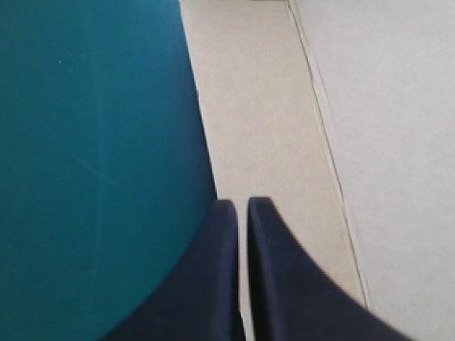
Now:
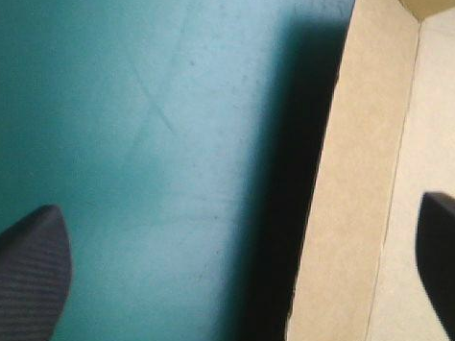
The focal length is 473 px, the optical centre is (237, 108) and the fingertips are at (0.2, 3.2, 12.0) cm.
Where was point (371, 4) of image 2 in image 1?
[208, 20]
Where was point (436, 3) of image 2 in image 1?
out of view
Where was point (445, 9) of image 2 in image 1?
out of view
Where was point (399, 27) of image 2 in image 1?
[258, 18]
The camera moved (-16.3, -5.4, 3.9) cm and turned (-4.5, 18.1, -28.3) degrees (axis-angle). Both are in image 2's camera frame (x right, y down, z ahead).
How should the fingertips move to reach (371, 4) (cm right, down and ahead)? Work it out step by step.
Same point in image 1: (208, 20)
Lens distortion: small
Without the rotation = (208, 20) rotated by (4.5, -18.1, 28.3) degrees = (114, -66)
Disparity in x = 114 - 371 = -257 px
Pixels from centre = 114 - 237 = -123 px
Depth = (focal length * move right - pixels from centre * move ahead) / disparity = (473 * (-16.3) - (-123) * 3.9) / (-257) = (-7709.9 - (-479.7)) / (-257) = -7230.2 / (-257) = 28.1 cm
Right of the camera = (x - centre x) * depth / focal length = (371 - 237) * 28.1 / 473 = 8.0 cm
Down from the camera = (y - centre y) * depth / focal length = (4 - 108) * 28.1 / 473 = -6.2 cm
Offset = (right, down, depth) - fingertips = (8.0, -6.2, 28.1) - (0.2, 3.2, 12.0) = (7.8, -9.4, 16.1) cm
Would the fingertips close on that exact spot? no
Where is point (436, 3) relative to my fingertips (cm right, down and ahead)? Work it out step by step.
Same point in image 1: out of view, so can't triangulate
Depth by eye ~ 31.5 cm
Right of the camera ~ 13.1 cm
Down from the camera ~ -7.0 cm
Offset = (right, down, depth) - fingertips = (13.1, -7.0, 31.5) - (0.2, 3.2, 12.0) = (12.9, -10.2, 19.5) cm
Would the fingertips close on that exact spot? no
